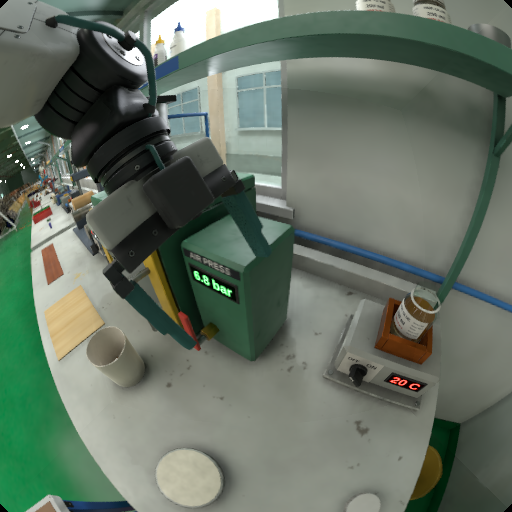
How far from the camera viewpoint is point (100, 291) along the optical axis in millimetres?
557

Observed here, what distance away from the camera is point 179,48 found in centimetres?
35.2

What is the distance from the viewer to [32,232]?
106.3cm

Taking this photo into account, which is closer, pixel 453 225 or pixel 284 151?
pixel 453 225

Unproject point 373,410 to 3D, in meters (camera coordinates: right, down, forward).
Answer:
(0.215, 0.282, 0.279)

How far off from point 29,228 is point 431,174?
7.661 m

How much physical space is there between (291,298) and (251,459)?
0.384 metres

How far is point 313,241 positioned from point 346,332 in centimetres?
29.5

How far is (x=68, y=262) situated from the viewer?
696 millimetres

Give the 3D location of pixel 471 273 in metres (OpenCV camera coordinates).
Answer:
(0.592, 0.048, 0.376)

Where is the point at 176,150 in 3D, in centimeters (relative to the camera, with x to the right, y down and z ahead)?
(-5.8, -7.7, 13.6)

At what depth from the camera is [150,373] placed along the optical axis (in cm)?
35.9

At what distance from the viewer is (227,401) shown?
1.058ft

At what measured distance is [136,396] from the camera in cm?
31.2

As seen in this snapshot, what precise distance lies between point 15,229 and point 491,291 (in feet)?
31.142

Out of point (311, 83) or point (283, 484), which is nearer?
point (283, 484)

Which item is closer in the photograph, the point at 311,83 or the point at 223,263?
the point at 223,263

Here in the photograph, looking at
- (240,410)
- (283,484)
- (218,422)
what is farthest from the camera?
(240,410)

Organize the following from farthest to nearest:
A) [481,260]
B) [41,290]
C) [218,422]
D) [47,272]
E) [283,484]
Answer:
[47,272] > [41,290] > [481,260] > [218,422] > [283,484]

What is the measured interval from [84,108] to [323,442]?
49.6cm

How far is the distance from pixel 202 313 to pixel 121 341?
191 mm

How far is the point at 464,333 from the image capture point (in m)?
0.441

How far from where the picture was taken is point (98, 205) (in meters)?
0.102
